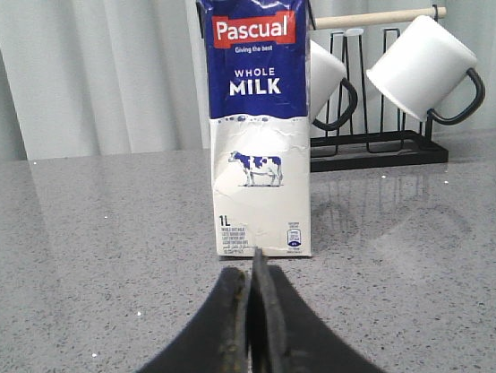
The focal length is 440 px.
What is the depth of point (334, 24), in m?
0.551
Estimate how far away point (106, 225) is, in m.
0.446
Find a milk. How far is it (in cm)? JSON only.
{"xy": [259, 134], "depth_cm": 31.4}
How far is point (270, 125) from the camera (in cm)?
31.1
